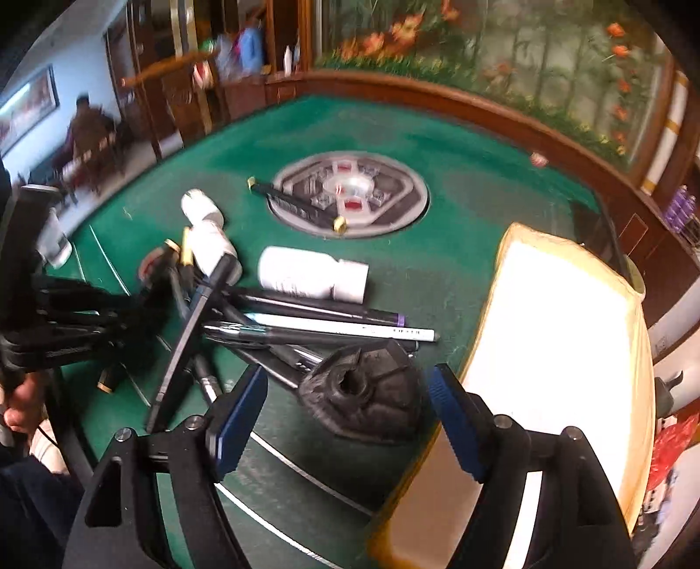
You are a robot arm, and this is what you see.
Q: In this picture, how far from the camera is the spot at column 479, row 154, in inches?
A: Looks like 15.6 in.
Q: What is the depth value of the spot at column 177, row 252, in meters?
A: 0.212 m from the camera.
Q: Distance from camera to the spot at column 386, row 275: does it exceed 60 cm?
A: no
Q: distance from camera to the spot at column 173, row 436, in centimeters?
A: 6.1 cm, roughly.
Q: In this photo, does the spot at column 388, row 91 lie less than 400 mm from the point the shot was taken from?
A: no
